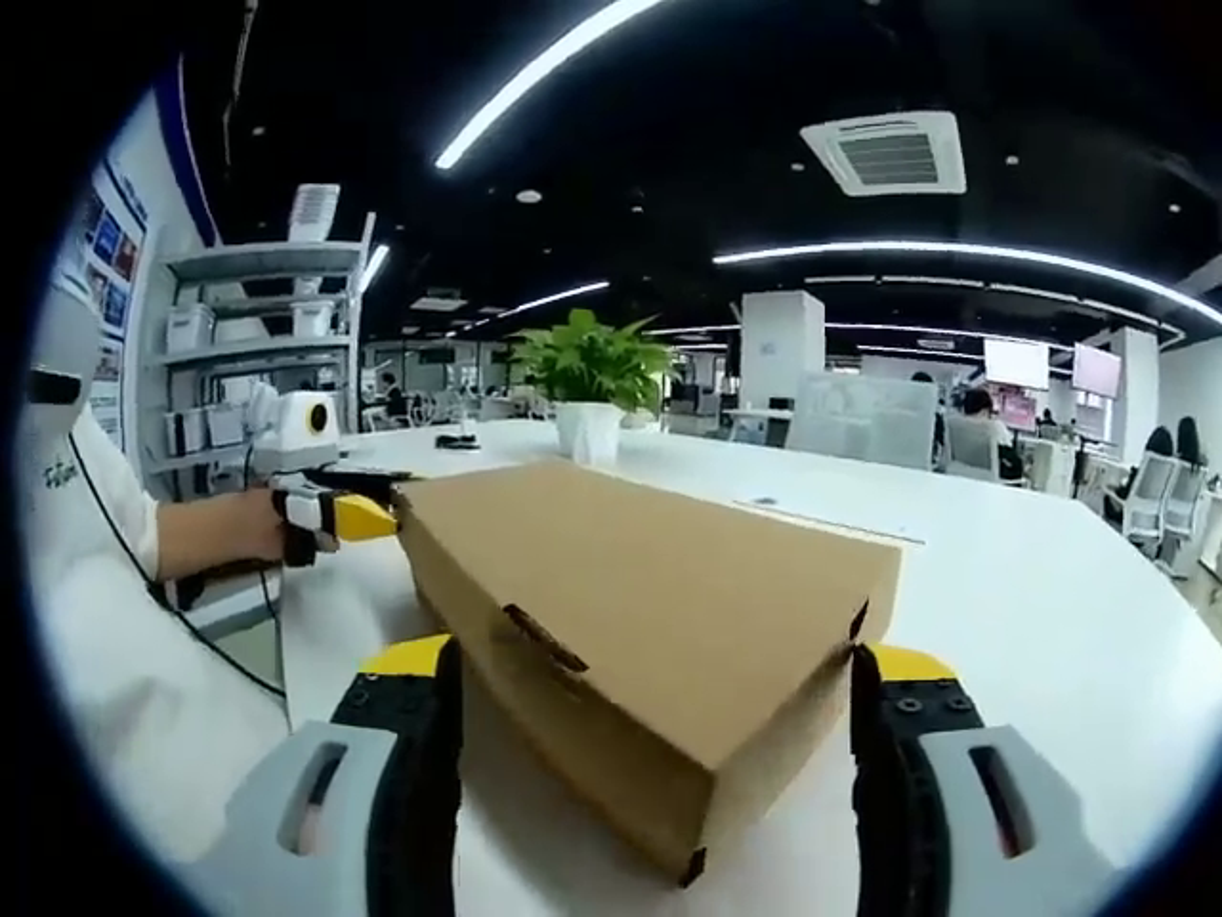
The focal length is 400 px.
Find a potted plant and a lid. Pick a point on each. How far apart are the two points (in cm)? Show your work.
Potted plant: at (600, 371), depth ≈ 82.5 cm
Lid: at (694, 610), depth ≈ 11.0 cm
Gap in the image plane ≈ 25.9 cm
Depth gap = 82.5 - 11.0 = 71.5 cm
Distance = √(gap in the image plane² + depth gap²) = √(25.9² + 71.5²) = 76.0 cm
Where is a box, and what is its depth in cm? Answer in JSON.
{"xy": [655, 631], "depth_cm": 9.9}
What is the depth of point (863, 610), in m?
0.11
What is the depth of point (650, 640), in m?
0.10
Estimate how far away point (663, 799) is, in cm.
6.3
